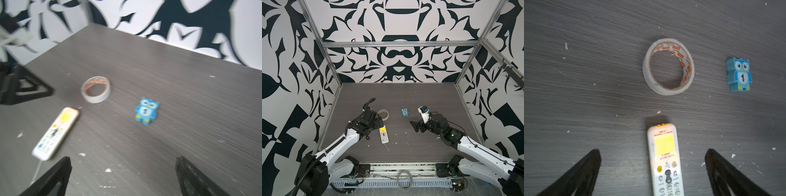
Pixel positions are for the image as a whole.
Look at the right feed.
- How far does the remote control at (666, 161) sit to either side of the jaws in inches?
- 0.9 inches to the right
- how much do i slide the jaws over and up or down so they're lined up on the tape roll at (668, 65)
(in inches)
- 1.4 inches to the right, then 1.5 inches up
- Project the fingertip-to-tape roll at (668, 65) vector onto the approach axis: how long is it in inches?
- around 5.9 inches
